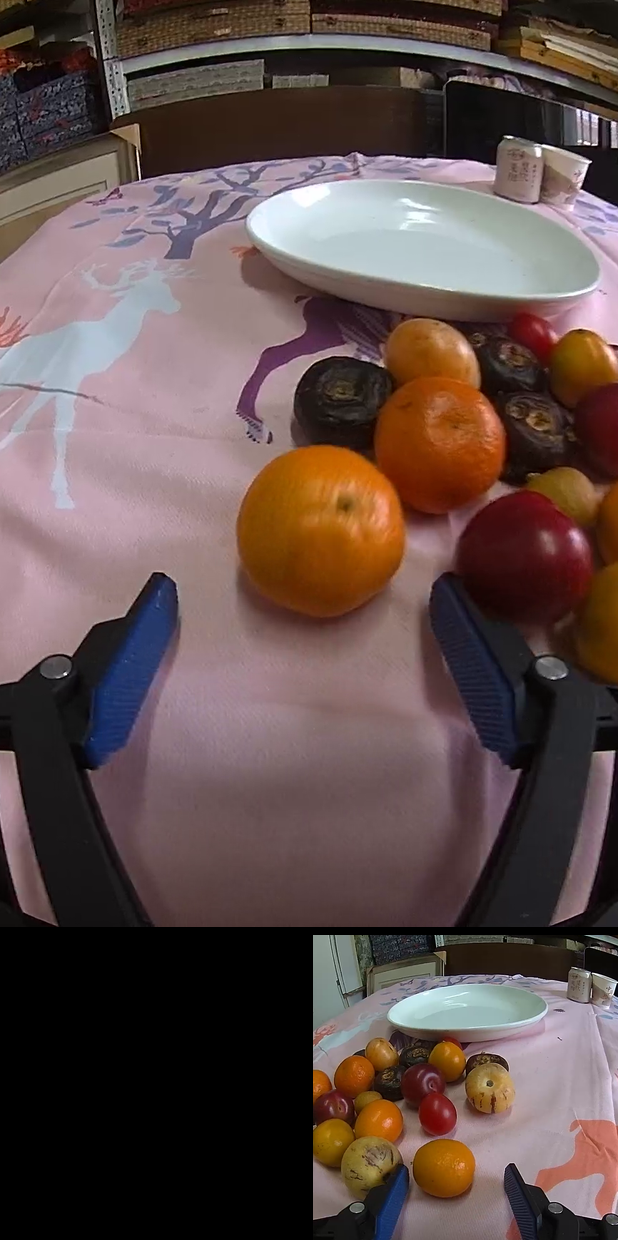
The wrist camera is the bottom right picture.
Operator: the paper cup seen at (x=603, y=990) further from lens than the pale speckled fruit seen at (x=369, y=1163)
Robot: yes
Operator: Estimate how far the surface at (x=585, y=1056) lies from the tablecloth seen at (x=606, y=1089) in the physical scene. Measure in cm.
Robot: 6.5
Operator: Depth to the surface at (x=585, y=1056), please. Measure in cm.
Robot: 23.2
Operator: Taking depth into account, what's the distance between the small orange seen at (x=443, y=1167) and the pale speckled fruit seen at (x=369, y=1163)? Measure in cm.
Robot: 4.1
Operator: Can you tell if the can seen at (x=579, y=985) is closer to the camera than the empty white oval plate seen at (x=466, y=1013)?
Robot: no
